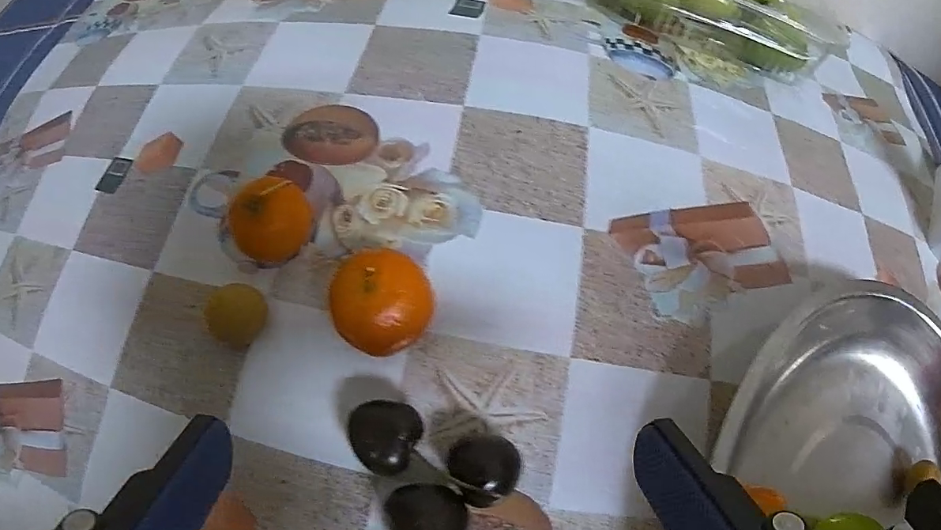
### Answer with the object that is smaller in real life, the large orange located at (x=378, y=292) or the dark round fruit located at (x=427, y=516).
dark round fruit

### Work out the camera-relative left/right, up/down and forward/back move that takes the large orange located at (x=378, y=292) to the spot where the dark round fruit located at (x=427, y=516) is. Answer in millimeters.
right by 17; down by 75; back by 22

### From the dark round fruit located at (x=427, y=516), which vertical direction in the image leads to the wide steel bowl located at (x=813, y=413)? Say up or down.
up

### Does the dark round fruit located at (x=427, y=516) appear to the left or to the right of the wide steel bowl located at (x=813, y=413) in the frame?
left

